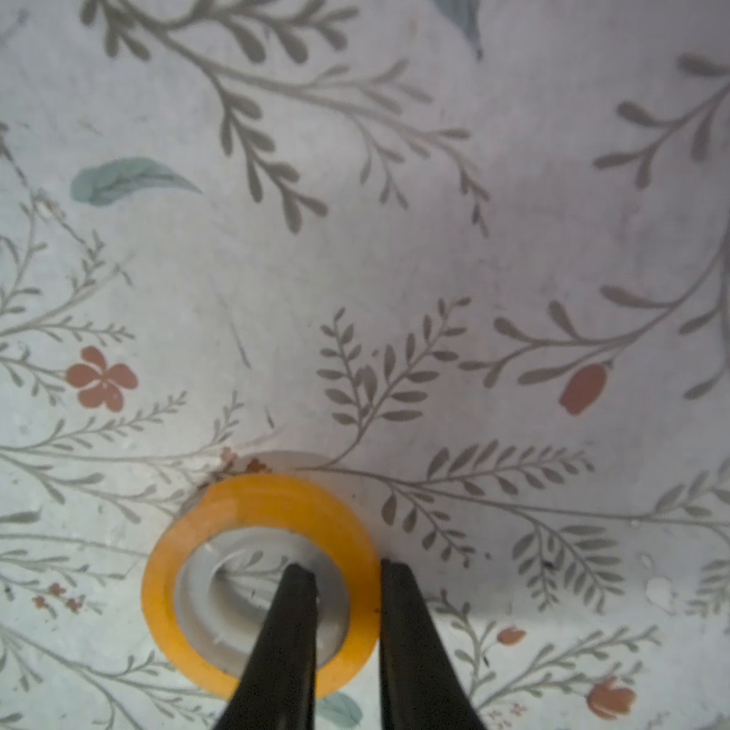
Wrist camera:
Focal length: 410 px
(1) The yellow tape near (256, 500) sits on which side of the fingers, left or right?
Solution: left
